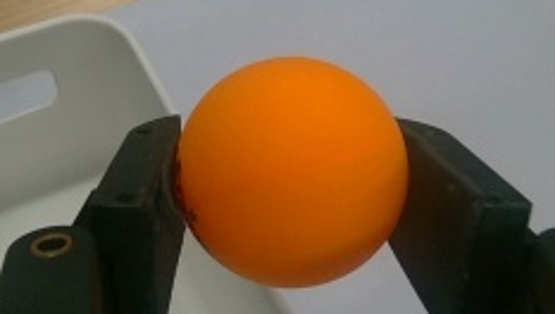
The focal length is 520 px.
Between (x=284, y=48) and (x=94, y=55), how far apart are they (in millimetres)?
153

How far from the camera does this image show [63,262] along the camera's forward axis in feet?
0.20

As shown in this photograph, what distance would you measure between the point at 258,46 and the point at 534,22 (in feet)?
0.65

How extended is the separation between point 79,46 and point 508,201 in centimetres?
17.0

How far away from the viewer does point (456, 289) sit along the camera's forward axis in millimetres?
76

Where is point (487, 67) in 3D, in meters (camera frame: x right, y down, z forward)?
(0.134, -0.058, 0.345)

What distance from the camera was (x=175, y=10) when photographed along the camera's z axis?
1.080ft

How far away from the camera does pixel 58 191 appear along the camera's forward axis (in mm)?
250

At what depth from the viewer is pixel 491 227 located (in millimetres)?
71

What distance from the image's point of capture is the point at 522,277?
74 mm

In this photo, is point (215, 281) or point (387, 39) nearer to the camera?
point (215, 281)

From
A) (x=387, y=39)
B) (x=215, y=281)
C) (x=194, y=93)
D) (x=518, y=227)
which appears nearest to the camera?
(x=518, y=227)

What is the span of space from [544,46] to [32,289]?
1.245 ft

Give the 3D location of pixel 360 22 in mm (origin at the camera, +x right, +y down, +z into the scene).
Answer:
(54, -89, 346)

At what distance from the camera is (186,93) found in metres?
0.30

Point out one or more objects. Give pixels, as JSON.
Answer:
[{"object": "orange ball", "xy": [291, 172]}]

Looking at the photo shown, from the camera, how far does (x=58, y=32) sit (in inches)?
7.29

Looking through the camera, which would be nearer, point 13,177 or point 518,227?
point 518,227
